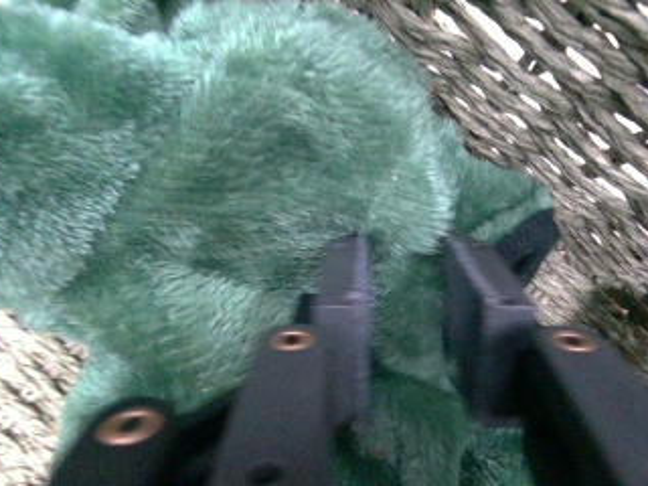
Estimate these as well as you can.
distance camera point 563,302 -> around 14 cm
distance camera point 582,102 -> around 8 cm
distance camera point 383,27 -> around 9 cm
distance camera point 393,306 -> around 9 cm
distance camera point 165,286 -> around 9 cm
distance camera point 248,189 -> around 9 cm
